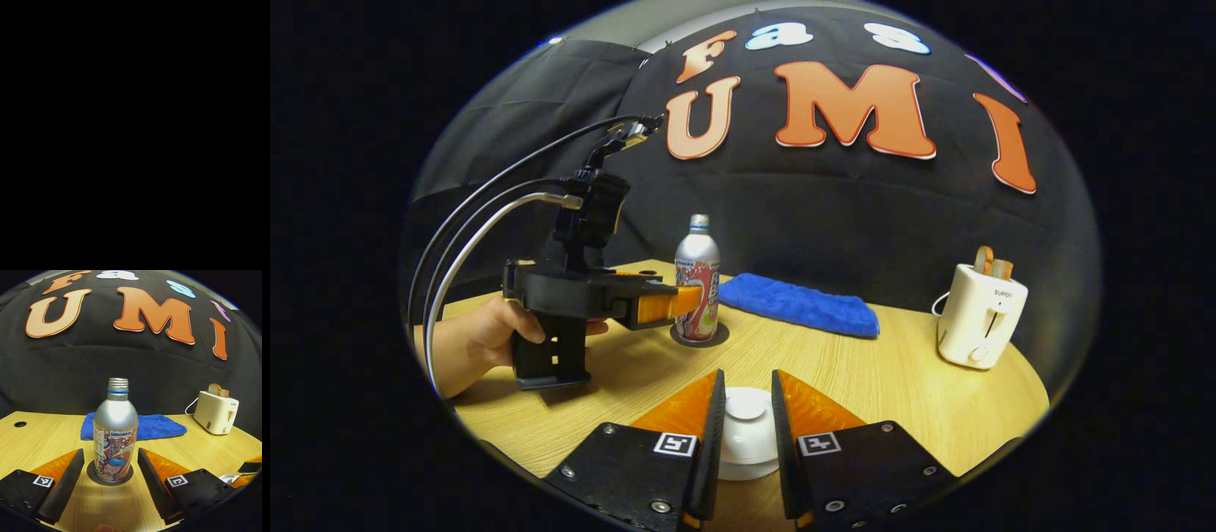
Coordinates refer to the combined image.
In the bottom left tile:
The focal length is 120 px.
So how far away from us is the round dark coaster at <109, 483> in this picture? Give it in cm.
That's 16.1 centimetres.
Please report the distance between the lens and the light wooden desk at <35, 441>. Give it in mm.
The light wooden desk at <35, 441> sits about 224 millimetres away.
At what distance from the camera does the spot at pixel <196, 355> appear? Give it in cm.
I'd estimate 46.5 centimetres.
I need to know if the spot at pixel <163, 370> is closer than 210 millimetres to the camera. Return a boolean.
false
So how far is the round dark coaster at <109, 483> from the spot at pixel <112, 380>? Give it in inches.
It's about 8.0 inches.
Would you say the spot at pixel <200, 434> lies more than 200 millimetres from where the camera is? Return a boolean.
true
